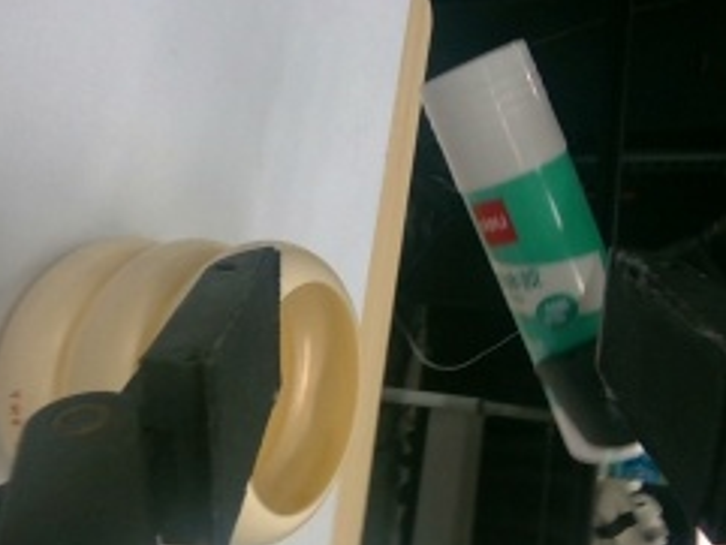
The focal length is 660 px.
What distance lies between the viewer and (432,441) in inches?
67.98

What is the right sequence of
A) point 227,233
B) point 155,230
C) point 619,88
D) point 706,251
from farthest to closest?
point 619,88 > point 227,233 > point 155,230 > point 706,251

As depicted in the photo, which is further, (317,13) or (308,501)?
(317,13)

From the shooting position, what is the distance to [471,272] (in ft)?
5.829

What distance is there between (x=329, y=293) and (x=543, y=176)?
0.114m

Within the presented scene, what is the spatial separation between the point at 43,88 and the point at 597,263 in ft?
0.663

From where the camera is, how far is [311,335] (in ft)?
0.827

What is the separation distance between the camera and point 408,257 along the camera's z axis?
6.272ft

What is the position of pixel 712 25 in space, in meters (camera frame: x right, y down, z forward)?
(0.739, -0.522, 1.344)

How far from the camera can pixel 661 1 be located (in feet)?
4.453

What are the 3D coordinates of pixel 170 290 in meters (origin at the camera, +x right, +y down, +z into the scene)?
(-0.060, 0.006, 0.205)

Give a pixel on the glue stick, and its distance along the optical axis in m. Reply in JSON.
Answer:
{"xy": [519, 227], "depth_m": 0.141}

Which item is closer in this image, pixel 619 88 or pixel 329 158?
pixel 329 158

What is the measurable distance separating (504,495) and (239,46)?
1.646m

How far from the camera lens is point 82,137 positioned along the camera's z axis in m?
0.252

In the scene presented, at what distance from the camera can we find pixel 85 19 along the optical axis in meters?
0.250

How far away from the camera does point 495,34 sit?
4.764 ft

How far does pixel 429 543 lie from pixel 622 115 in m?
1.131
